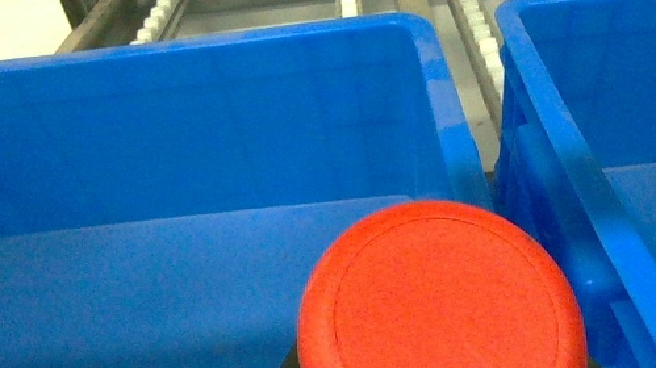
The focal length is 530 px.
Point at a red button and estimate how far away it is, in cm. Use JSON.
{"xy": [443, 337], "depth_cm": 6.3}
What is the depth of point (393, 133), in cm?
39.0
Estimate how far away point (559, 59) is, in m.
0.364
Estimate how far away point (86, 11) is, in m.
0.777
